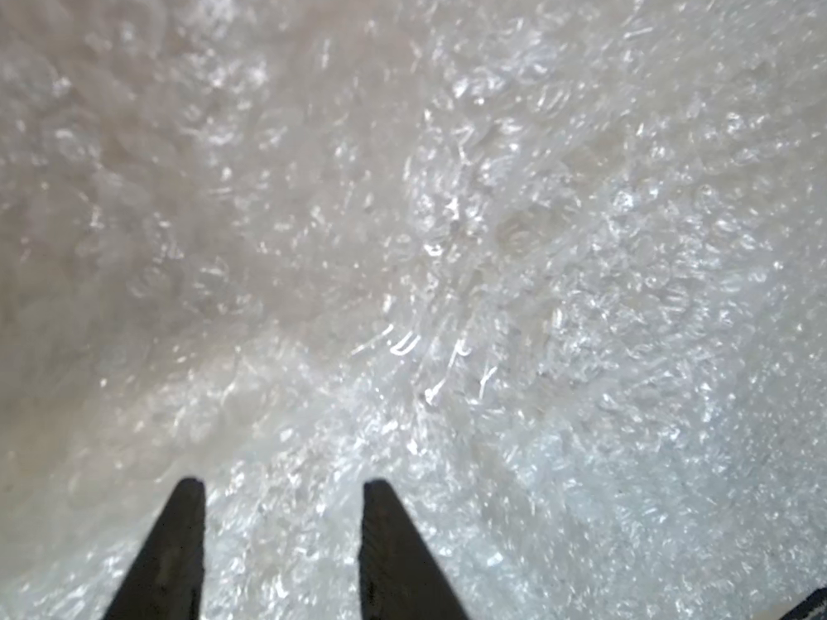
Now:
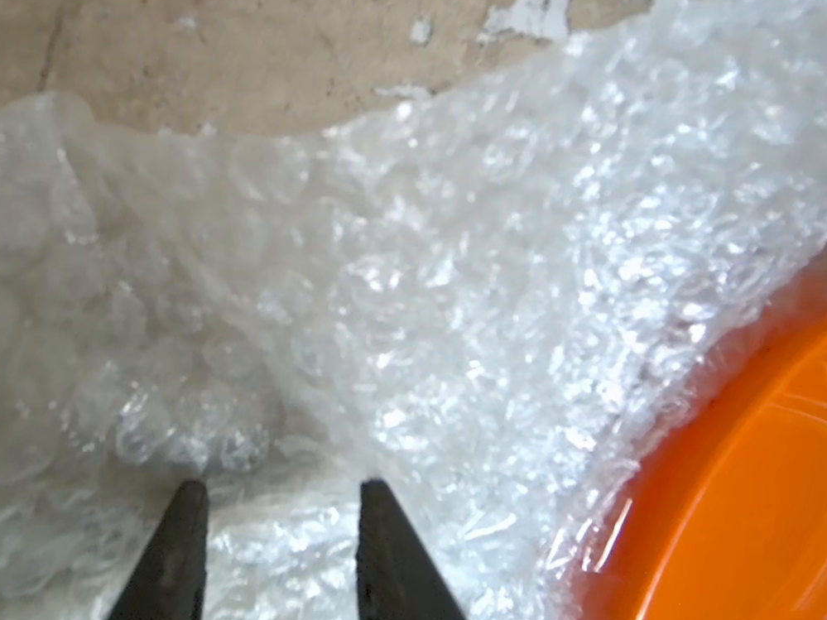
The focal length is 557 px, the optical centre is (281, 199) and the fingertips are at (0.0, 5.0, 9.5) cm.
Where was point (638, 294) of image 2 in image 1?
[467, 112]
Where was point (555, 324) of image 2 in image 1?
[405, 136]
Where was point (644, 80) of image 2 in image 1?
out of view
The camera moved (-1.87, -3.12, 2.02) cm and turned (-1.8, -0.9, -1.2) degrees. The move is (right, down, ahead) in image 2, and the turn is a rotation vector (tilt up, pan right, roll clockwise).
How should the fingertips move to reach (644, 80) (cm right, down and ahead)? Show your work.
Same point in image 1: out of view, so can't triangulate
Estimated depth ≈ 11.2 cm
Right of the camera ≈ 7.3 cm
Down from the camera ≈ -2.2 cm
Offset = (right, down, depth) - fingertips = (7.3, -2.2, 11.2) - (0.0, 5.0, 9.5) = (7.3, -7.2, 1.7) cm
Is that point where the fingertips would close? no
